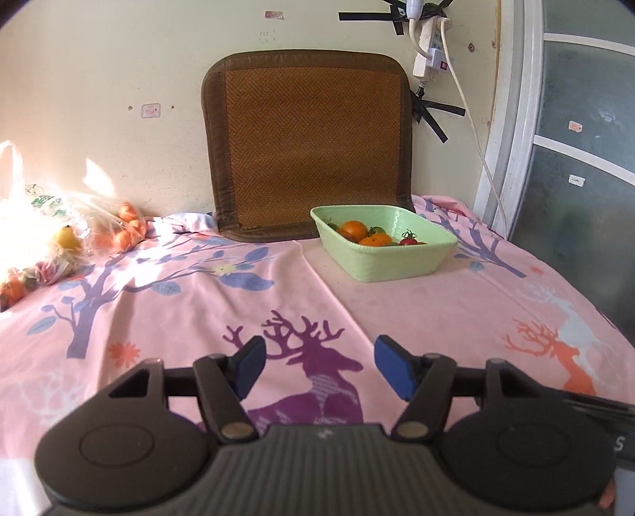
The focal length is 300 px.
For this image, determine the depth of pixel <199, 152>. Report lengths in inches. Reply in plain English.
Judging by eye, pixel <199, 152> is 16.9 inches from the camera.
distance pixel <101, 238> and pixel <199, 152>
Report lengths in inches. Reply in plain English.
In the real scene, pixel <101, 238> and pixel <199, 152> are separated by 8.4 inches, point to point.
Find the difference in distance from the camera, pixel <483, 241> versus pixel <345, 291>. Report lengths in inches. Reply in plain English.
Subtracting the depth of pixel <345, 291> from that of pixel <483, 241> gives 6.9 inches.
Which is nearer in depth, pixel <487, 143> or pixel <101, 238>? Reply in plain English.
Looking at pixel <487, 143> and pixel <101, 238>, what sits nearer the lens is pixel <101, 238>.
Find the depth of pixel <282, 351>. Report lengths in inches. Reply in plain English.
Looking through the camera, pixel <282, 351> is about 9.5 inches away.
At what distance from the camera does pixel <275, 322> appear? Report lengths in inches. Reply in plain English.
Pixel <275, 322> lies at roughly 10.6 inches from the camera.
